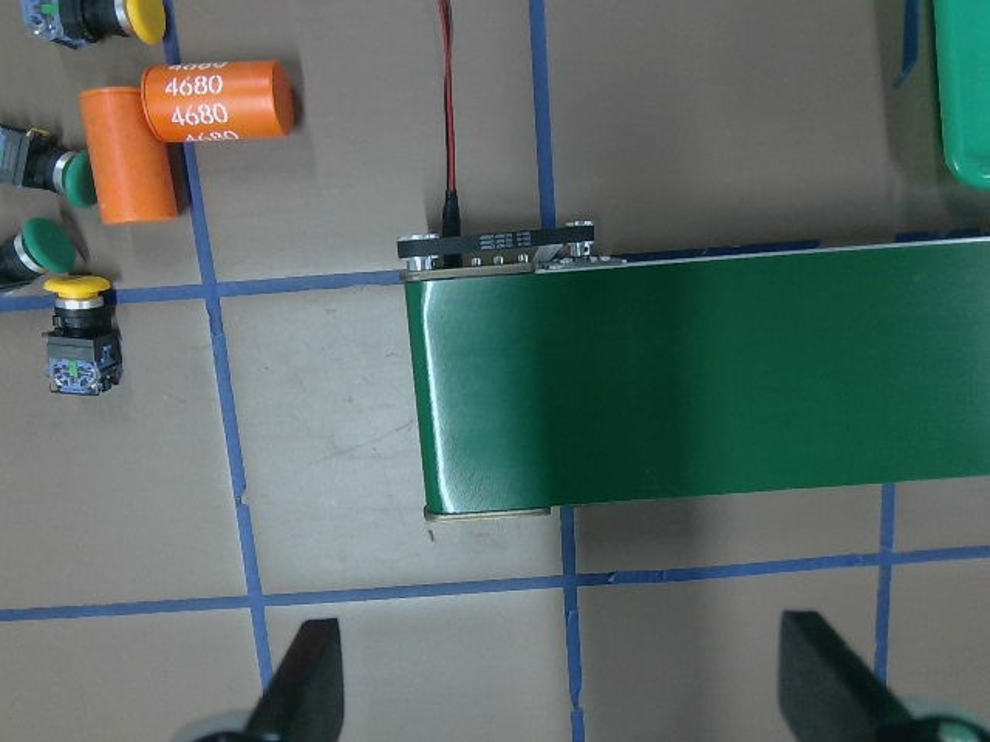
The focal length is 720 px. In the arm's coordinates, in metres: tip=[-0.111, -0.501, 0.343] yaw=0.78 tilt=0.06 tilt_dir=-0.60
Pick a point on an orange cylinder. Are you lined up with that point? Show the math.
Orange cylinder: at (211, 101)
Spot straight below the gripper: (516, 386)
Error right in the picture ≈ -0.183 m
Error up in the picture ≈ 0.179 m
Picture right, in the arm's axes = (cos(yaw), sin(yaw)) = (cos(0.78), sin(0.78)) = (0.711, 0.703)
Picture up, in the arm's axes = (-sin(yaw), cos(yaw)) = (-0.703, 0.711)
Move = error right × picture right + error up × picture up = -0.183 × (0.711, 0.703) + 0.179 × (-0.703, 0.711) = (-0.256, -0.001) m
Goal = tip + move = (-0.111, -0.501) + (-0.256, -0.001) = (-0.367, -0.502) m
Length of the move = √((-0.256)² + (-0.001)²) = 0.256 m
Lined up (within 0.02 m)? 0.256 ≥ 0.02, so no
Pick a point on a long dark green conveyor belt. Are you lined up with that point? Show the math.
Long dark green conveyor belt: at (820, 367)
Spot straight below the gripper: (516, 386)
Error right in the picture ≈ 0.187 m
Error up in the picture ≈ 0.007 m
Picture right, in the arm's axes = (cos(yaw), sin(yaw)) = (cos(0.78), sin(0.78)) = (0.711, 0.703)
Picture up, in the arm's axes = (-sin(yaw), cos(yaw)) = (-0.703, 0.711)
Move = error right × picture right + error up × picture up = 0.187 × (0.711, 0.703) + 0.007 × (-0.703, 0.711) = (0.128, 0.136) m
Goal = tip + move = (-0.111, -0.501) + (0.128, 0.136) = (0.017, -0.365) m
Length of the move = √(0.128² + 0.136²) = 0.187 m
Lined up (within 0.02 m)? 0.187 ≥ 0.02, so no
